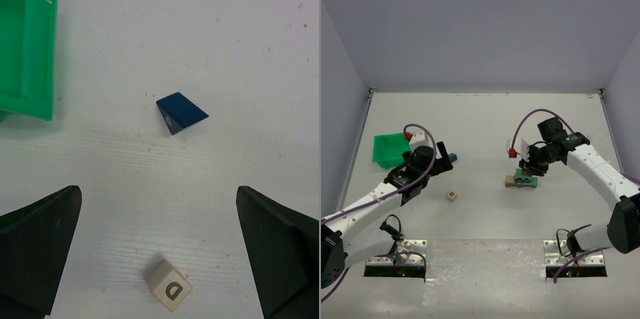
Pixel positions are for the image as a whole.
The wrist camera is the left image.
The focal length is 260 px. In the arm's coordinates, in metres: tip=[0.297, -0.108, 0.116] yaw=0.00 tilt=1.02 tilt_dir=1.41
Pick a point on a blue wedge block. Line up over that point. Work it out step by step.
Blue wedge block: pixel (181, 113)
Spot straight below the gripper: (131, 203)
Offset right in the picture ≈ 0.044 m
Offset up in the picture ≈ 0.088 m
Picture right, in the arm's axes = (cos(yaw), sin(yaw)) = (cos(0.00), sin(0.00)) = (1.000, 0.000)
Picture up, in the arm's axes = (-sin(yaw), cos(yaw)) = (0.000, 1.000)
Move = offset right · picture right + offset up · picture up = 0.044 · (1.000, 0.000) + 0.088 · (0.000, 1.000) = (0.044, 0.088) m
Goal = tip + move = (0.297, -0.108) + (0.044, 0.088) = (0.341, -0.020) m
Length of the move = √(0.044² + 0.088²) = 0.098 m
Lined up to begin with (within 0.02 m)? 0.098 ≥ 0.02, so no
